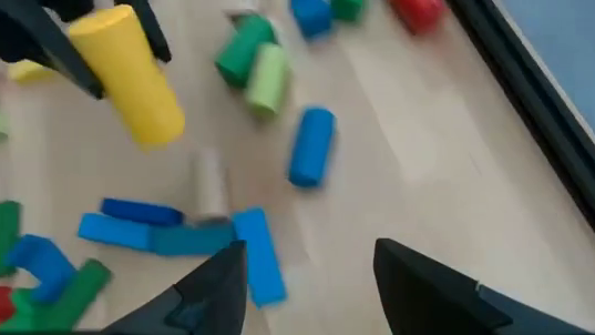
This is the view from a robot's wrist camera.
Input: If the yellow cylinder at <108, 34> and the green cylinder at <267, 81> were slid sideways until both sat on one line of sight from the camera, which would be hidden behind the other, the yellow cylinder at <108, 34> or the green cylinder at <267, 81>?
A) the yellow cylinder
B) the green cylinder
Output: B)
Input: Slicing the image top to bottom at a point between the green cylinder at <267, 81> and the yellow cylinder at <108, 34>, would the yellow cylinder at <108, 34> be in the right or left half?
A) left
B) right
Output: A)
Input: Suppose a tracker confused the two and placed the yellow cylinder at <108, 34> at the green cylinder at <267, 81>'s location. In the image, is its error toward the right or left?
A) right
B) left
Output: A)
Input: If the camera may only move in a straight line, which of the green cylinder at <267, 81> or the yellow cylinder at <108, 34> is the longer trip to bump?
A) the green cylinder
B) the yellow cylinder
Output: A)
